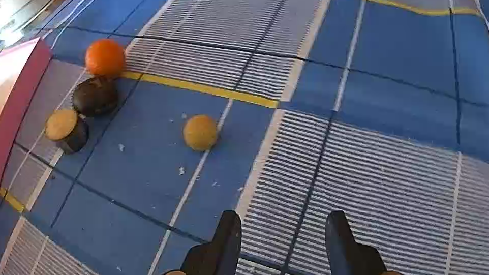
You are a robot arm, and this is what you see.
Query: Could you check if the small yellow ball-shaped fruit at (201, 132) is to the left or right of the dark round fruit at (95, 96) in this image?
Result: right
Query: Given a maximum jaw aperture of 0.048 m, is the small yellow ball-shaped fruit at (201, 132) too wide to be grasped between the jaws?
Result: no
